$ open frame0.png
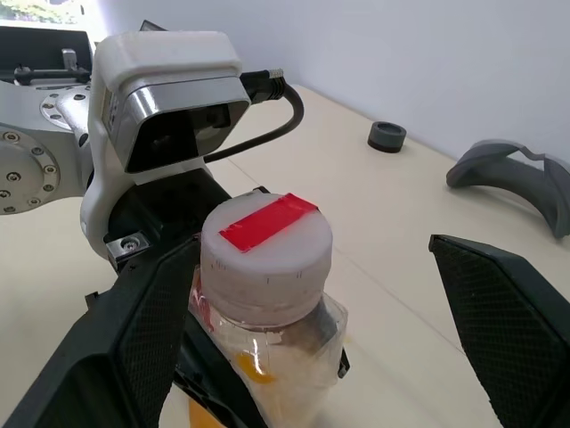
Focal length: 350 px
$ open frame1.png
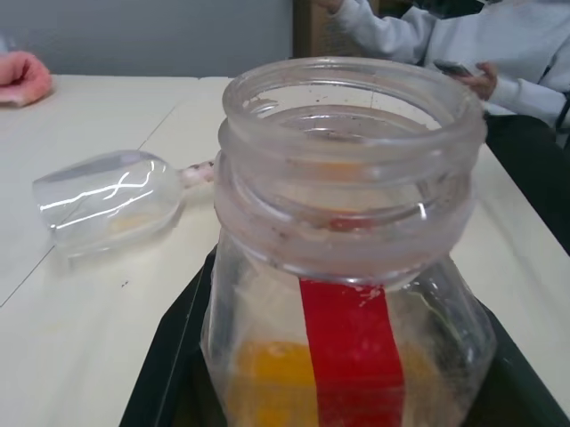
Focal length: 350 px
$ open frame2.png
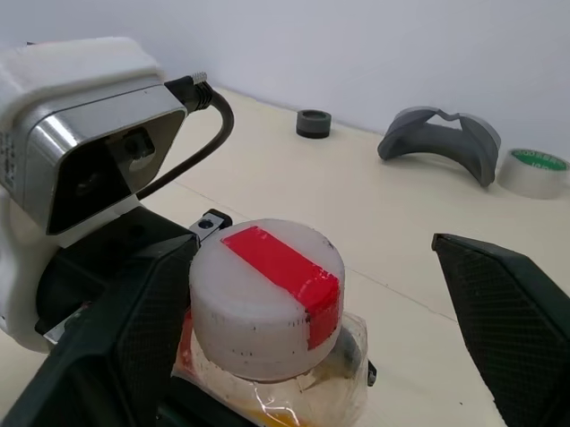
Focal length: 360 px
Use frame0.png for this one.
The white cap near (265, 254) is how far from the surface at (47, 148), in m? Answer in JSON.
{"value_m": 0.144}

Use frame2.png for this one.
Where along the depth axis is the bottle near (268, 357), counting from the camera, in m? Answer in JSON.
{"value_m": 0.089}

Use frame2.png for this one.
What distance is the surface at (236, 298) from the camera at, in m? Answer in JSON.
{"value_m": 0.086}

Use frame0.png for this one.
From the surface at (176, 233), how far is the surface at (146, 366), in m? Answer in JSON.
{"value_m": 0.081}

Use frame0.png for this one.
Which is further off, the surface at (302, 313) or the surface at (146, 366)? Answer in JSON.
{"value": "surface at (302, 313)"}

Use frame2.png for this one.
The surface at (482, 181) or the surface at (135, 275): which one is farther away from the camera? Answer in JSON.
{"value": "surface at (482, 181)"}

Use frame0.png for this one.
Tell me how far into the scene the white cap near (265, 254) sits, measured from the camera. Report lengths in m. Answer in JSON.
{"value_m": 0.103}

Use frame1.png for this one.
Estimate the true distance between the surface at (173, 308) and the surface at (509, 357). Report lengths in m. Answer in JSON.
{"value_m": 0.064}

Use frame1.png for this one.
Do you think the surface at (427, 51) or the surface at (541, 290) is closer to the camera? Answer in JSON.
{"value": "surface at (541, 290)"}

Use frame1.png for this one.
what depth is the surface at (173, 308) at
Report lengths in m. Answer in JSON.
{"value_m": 0.070}

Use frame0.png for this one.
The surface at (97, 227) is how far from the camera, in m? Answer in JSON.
{"value_m": 0.173}

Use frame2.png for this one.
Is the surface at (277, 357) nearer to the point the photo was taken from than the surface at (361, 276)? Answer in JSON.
{"value": true}

